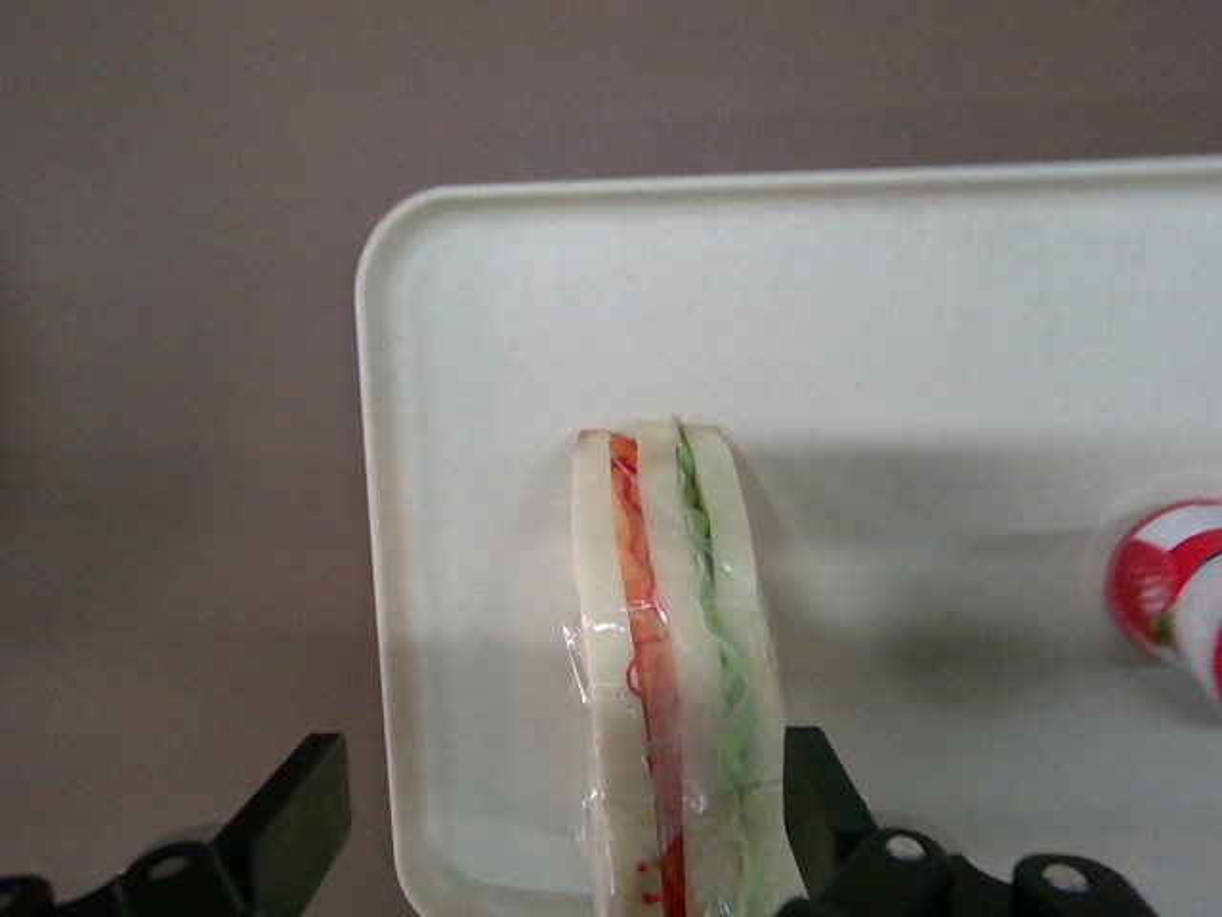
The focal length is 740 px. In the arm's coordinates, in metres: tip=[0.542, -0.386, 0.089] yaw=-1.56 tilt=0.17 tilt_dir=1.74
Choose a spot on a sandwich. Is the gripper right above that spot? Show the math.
Sandwich: at (667, 652)
Where the gripper would land: (580, 666)
Gap right in the image ≈ 0.021 m
Gap up in the image ≈ 0.004 m
Image right, in the arm's axes = (cos(yaw), sin(yaw)) = (cos(-1.56), sin(-1.56)) = (0.011, -1.000)
Image up, in the arm's axes = (-sin(yaw), cos(yaw)) = (1.000, 0.011)
Move = gap right · image right + gap up · image up = 0.021 · (0.011, -1.000) + 0.004 · (1.000, 0.011) = (0.004, -0.021) m
Target = tip + move = (0.542, -0.386) + (0.004, -0.021) = (0.546, -0.407) m
Distance to move = √(0.004² + (-0.021)²) = 0.021 m
Lined up (within 0.02 m)? 0.021 ≥ 0.02, so no
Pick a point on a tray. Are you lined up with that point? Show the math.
Tray: at (917, 344)
Where the gripper would land: (580, 666)
Gap right in the image ≈ 0.090 m
Gap up in the image ≈ 0.076 m
Image right, in the arm's axes = (cos(yaw), sin(yaw)) = (cos(-1.56), sin(-1.56)) = (0.011, -1.000)
Image up, in the arm's axes = (-sin(yaw), cos(yaw)) = (1.000, 0.011)
Move = gap right · image right + gap up · image up = 0.090 · (0.011, -1.000) + 0.076 · (1.000, 0.011) = (0.077, -0.089) m
Target = tip + move = (0.542, -0.386) + (0.077, -0.089) = (0.619, -0.475) m
Distance to move = √(0.077² + (-0.089)²) = 0.118 m
Lined up (within 0.02 m)? 0.118 ≥ 0.02, so no
